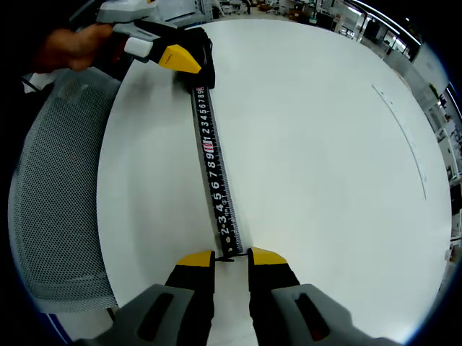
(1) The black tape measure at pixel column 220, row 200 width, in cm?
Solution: 1.9 centimetres.
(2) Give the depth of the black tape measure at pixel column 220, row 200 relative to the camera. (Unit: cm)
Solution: 13.5 centimetres.
